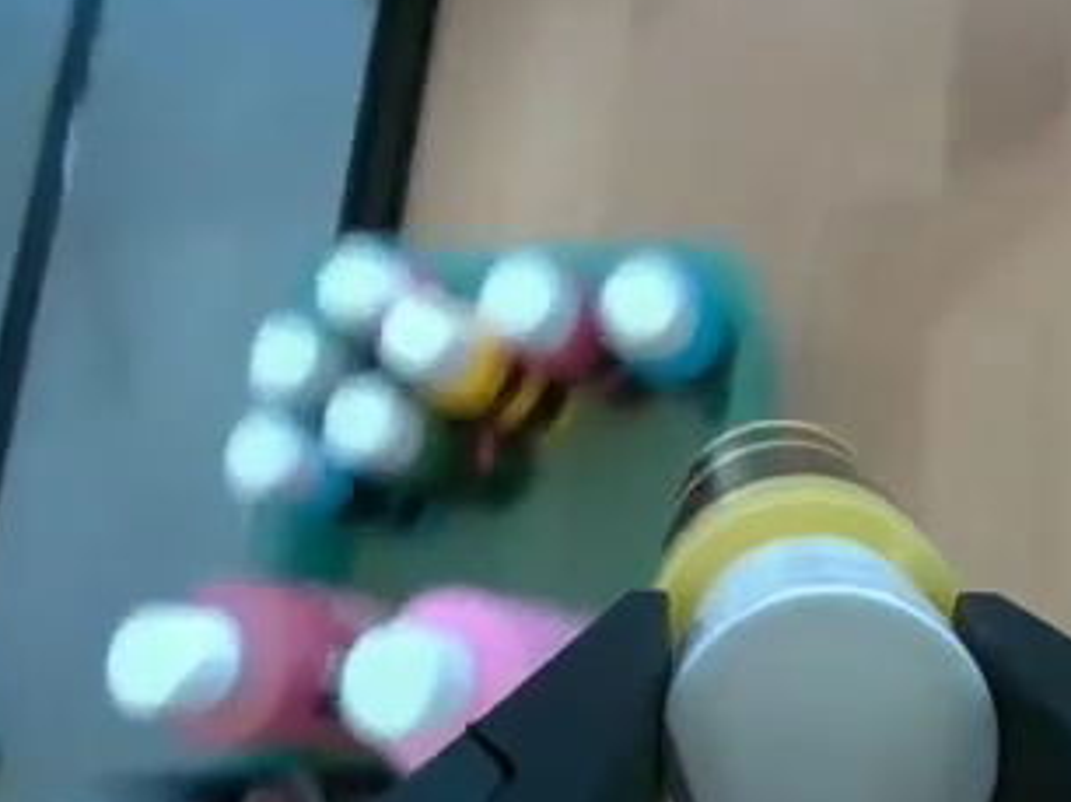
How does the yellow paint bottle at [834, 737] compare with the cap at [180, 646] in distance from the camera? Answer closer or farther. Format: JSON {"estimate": "closer"}
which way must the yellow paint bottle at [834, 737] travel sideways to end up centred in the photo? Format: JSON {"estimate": "left"}
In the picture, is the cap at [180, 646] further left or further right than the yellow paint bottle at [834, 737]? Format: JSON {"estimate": "left"}
